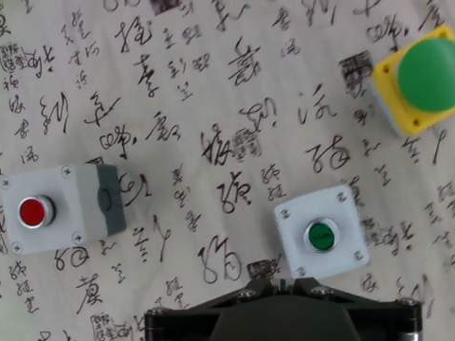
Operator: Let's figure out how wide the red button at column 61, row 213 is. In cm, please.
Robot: 7.1 cm.
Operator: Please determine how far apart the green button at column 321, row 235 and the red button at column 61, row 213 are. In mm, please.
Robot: 232 mm.
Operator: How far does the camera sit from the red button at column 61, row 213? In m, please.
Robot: 0.383 m.
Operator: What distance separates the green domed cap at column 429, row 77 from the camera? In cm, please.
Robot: 34.9 cm.
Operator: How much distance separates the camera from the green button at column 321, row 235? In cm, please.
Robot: 36.5 cm.
